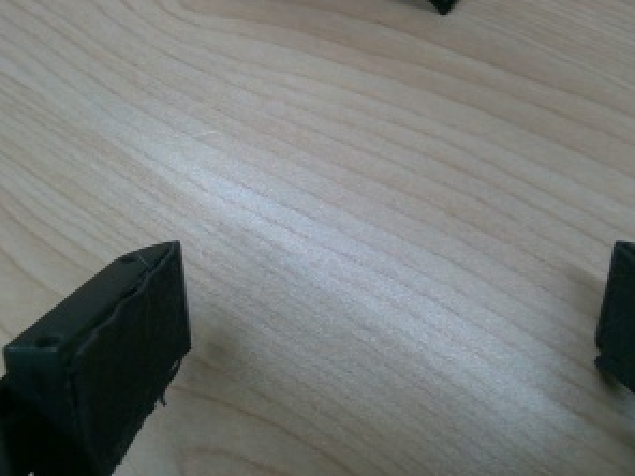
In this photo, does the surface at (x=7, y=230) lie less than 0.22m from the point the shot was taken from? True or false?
true

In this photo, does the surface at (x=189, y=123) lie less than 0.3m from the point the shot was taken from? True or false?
true

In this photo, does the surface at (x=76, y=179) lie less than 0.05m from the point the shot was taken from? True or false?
false

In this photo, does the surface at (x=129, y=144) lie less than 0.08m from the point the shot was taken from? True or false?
false

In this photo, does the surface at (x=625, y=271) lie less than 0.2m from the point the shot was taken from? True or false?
true

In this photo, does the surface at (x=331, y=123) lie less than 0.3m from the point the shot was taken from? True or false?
true

